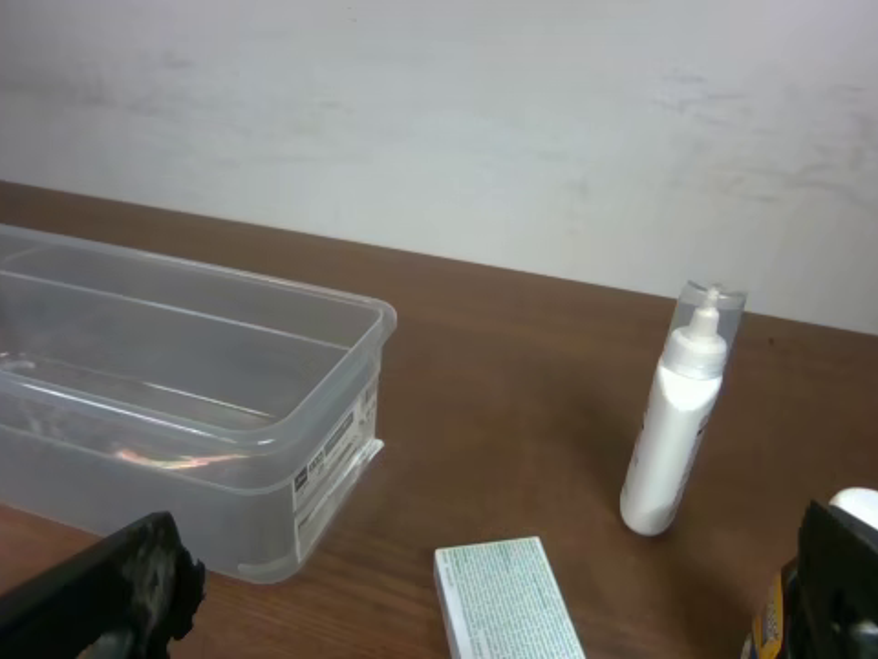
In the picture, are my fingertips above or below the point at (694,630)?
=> above
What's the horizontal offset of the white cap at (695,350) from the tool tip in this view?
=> 4.1 in right
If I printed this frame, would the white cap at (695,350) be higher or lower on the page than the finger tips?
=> higher
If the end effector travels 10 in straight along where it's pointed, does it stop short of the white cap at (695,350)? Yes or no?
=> no
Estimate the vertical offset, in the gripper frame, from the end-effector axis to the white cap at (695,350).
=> 2.0 in down
